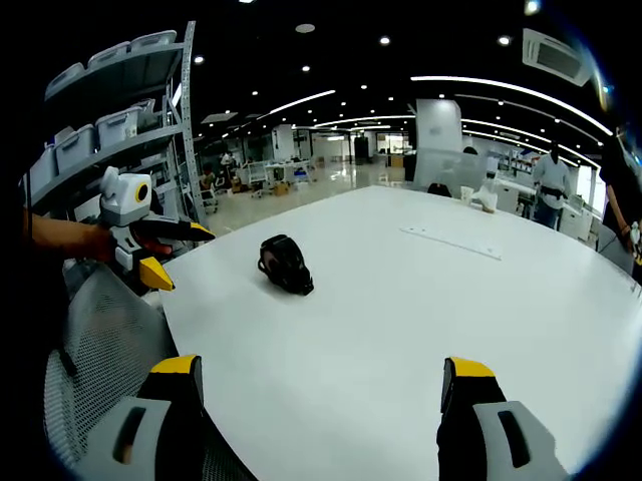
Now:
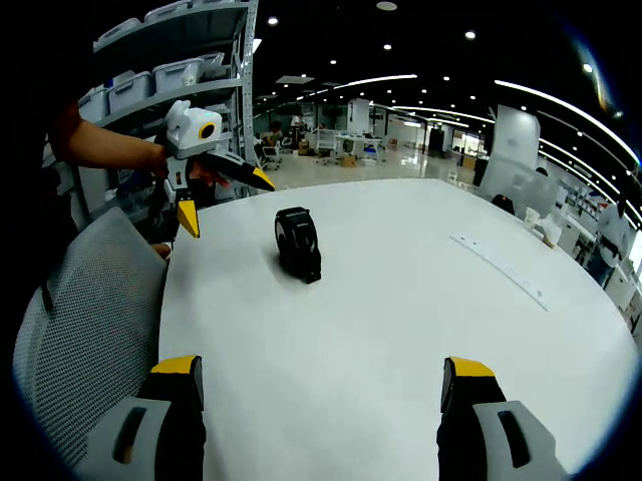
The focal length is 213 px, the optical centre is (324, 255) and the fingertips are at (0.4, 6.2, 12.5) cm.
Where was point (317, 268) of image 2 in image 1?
[309, 281]
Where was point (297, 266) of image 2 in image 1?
[292, 282]
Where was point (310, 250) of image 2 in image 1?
[299, 267]
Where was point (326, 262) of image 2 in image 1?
[311, 275]
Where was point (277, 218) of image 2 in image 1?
[263, 248]
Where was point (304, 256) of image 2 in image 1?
[295, 273]
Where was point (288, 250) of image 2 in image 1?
[280, 271]
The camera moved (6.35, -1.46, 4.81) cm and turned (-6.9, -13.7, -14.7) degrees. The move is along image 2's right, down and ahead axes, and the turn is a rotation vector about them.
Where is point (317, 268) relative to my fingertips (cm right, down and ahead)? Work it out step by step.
Same point in image 1: (309, 281)
Lens distortion: small
Without the rotation = (309, 281) rotated by (6.9, 13.7, 14.7) degrees = (357, 257)
Shift in x = 357 - 317 = 40 px
Pixels from centre = 357 - 324 = 33 px
Depth = (focal length * move right - pixels from centre * move ahead) / shift = (213 * 6.35 - 33 * 4.81) / 40 = (1352.55 - 158.73) / 40 = 1193.82 / 40 = 29.8 cm
Right of the camera = (x - centre x) * depth / focal length = (317 - 324) * 29.8 / 213 = -1.0 cm
Down from the camera = (y - centre y) * depth / focal length = (268 - 255) * 29.8 / 213 = 1.8 cm
Offset = (right, down, depth) - fingertips = (-1.0, 1.8, 29.8) - (0.4, 6.2, 12.5) = (-1.4, -4.4, 17.3) cm
Between the fingers? no
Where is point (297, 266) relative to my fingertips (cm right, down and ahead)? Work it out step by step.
Same point in image 1: (292, 282)
Lens distortion: small
Without the rotation = (292, 282) rotated by (6.9, 13.7, 14.7) degrees = (340, 254)
Shift in x = 340 - 297 = 43 px
Pixels from centre = 340 - 324 = 16 px
Depth = (focal length * move right - pixels from centre * move ahead) / shift = (213 * 6.35 - 16 * 4.81) / 43 = (1352.55 - 76.96) / 43 = 1275.59 / 43 = 29.7 cm
Right of the camera = (x - centre x) * depth / focal length = (297 - 324) * 29.7 / 213 = -3.8 cm
Down from the camera = (y - centre y) * depth / focal length = (266 - 255) * 29.7 / 213 = 1.5 cm
Offset = (right, down, depth) - fingertips = (-3.8, 1.5, 29.7) - (0.4, 6.2, 12.5) = (-4.2, -4.7, 17.2) cm
Between the fingers? no
